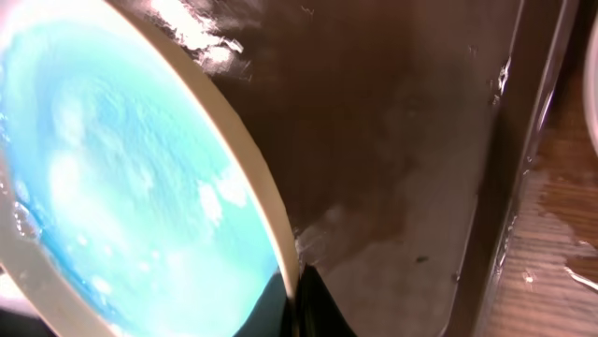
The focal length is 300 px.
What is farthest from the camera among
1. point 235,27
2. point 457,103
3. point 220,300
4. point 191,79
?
point 235,27

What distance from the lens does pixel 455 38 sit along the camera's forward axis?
14.2cm

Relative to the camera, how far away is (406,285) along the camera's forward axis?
0.184m

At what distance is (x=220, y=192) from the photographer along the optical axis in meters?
0.103

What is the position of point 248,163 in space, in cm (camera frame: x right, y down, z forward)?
(-1.4, -0.1, 8.7)

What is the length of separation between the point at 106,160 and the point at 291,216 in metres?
0.109

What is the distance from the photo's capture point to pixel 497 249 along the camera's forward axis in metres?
0.162

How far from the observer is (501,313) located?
17.1cm

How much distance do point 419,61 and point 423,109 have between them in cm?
2.4

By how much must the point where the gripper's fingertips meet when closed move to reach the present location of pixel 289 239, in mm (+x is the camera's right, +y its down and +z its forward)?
(-2, -14, -6)

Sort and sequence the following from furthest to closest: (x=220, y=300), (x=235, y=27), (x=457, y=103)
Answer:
(x=235, y=27)
(x=457, y=103)
(x=220, y=300)

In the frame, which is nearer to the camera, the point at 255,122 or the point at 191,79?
the point at 191,79

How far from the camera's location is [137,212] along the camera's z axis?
132 millimetres

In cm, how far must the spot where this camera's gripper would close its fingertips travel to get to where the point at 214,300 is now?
5.1

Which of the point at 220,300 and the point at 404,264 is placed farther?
the point at 404,264

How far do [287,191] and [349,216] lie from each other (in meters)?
0.042

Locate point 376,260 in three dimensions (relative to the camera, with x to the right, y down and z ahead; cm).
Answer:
(4.9, 5.8, 18.7)

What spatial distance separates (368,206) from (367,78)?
0.073m

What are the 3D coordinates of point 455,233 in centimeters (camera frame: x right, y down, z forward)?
(8.8, 3.6, 16.6)

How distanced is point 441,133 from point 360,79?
0.050 metres

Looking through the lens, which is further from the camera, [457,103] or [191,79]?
[457,103]

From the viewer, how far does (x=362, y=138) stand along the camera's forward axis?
0.554 feet

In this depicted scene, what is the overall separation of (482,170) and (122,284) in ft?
0.631

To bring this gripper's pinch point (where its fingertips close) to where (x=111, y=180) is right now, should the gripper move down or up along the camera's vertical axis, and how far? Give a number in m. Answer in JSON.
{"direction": "up", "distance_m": 0.029}

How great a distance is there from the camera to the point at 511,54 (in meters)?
0.136

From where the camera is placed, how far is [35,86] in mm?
131

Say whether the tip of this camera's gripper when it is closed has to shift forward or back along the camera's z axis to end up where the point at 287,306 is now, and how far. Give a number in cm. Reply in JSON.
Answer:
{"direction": "back", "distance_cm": 2.5}
